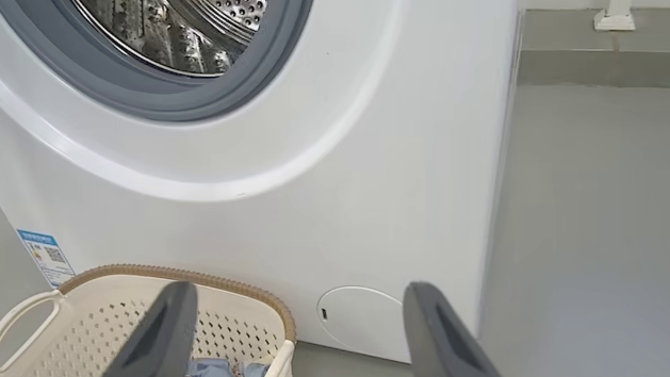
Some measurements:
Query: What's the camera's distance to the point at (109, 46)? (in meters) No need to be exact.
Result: 0.49
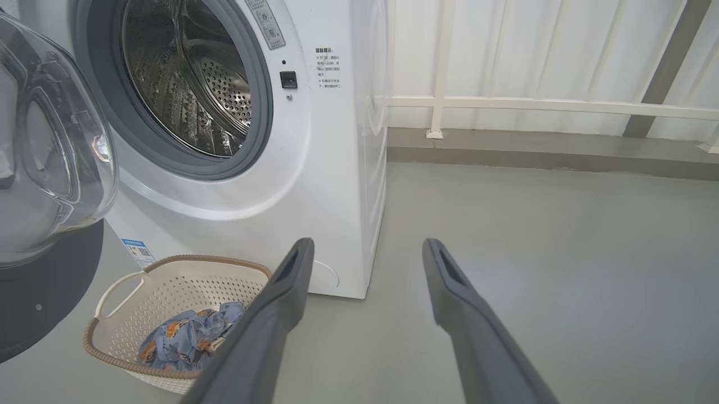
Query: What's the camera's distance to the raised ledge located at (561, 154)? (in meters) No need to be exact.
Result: 1.00
